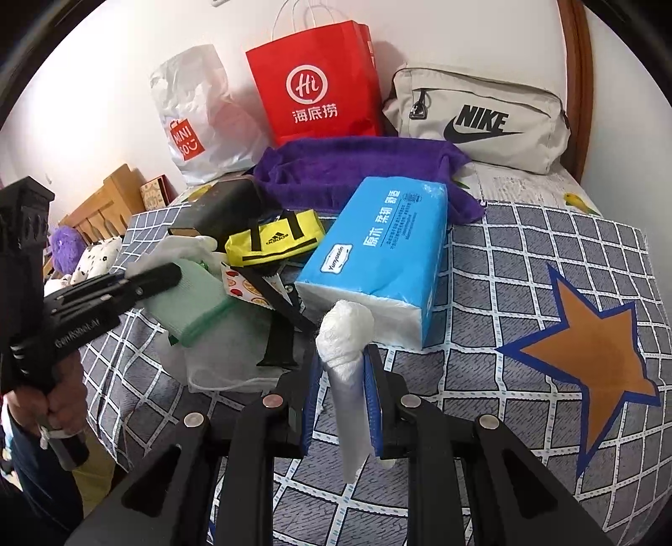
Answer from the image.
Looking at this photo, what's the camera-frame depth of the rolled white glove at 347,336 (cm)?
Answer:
10.9
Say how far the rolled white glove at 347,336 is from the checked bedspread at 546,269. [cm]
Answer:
22.6
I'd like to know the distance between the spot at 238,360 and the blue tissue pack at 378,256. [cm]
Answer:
13.1
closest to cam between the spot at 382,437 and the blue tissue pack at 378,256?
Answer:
spot at 382,437
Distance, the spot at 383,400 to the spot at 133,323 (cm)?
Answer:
31.1
